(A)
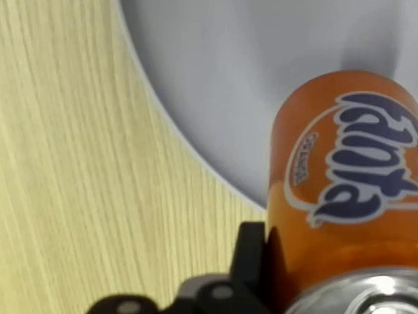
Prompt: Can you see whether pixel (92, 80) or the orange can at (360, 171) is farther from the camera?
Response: pixel (92, 80)

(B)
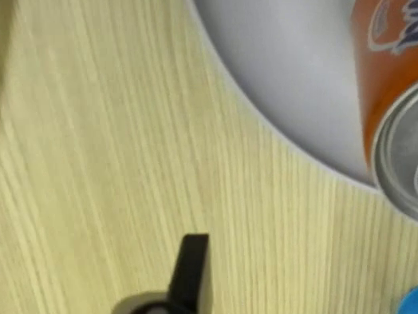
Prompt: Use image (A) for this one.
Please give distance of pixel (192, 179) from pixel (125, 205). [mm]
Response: 38 millimeters

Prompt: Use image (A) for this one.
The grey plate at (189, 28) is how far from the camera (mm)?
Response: 239 millimeters

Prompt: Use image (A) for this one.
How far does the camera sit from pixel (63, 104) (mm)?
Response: 270 millimeters

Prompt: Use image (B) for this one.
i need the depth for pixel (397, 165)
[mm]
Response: 154 millimeters

